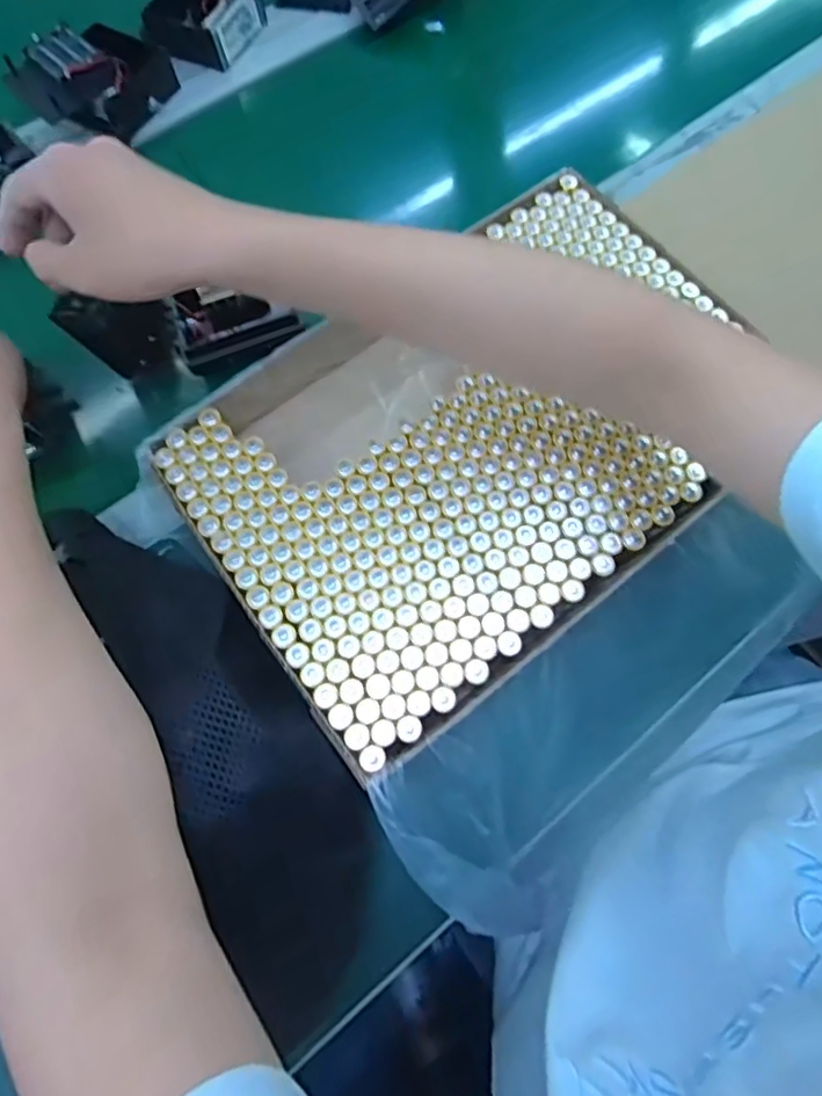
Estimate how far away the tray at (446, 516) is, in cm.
44.4
